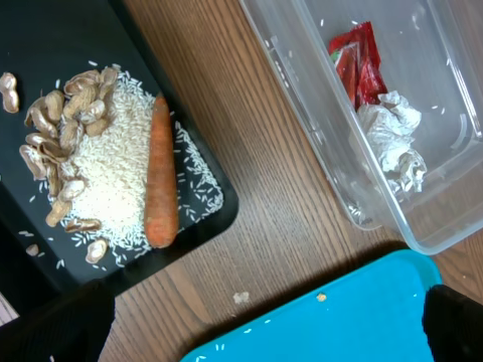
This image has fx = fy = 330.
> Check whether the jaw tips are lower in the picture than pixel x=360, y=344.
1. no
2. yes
1
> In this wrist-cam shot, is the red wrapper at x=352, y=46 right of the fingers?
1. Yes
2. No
1
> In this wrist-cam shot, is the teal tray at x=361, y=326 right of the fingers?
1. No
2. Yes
2
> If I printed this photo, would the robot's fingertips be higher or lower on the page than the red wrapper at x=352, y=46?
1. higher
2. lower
2
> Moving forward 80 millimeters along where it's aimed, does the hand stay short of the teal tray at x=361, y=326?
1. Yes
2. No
1
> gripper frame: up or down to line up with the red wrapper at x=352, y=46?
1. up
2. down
1
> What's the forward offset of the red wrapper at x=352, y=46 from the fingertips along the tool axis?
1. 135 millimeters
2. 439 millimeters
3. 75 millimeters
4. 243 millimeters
4
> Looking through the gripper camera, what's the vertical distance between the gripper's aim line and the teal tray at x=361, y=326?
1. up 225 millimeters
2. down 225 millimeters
2
